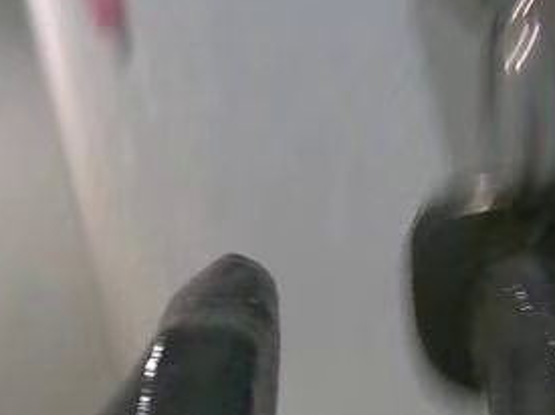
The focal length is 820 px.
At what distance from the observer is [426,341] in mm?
126

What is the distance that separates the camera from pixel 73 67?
907 mm

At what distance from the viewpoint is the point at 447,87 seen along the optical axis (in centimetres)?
15.8

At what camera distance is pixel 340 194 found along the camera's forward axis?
236mm

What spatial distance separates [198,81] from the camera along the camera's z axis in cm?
39.9

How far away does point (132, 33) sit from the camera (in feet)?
1.762

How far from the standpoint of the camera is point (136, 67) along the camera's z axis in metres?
0.569

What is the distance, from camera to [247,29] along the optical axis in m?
0.299

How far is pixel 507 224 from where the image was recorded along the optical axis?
118 mm
